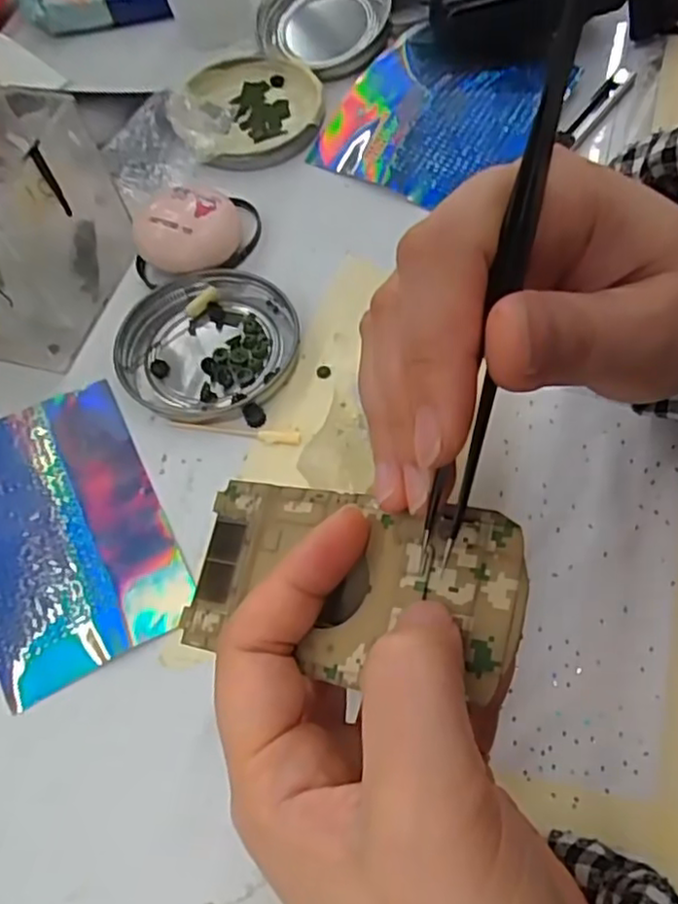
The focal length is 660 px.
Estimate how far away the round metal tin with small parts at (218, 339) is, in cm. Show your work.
Endpoints: (113, 345), (300, 345)
Physical size ~ 8.4 cm
Size in pixels = 300 - 113 = 187 px
Distance from the camera = focal length * physical size / size in pixels = 660 * 8.4 / 187 = 29.6 cm
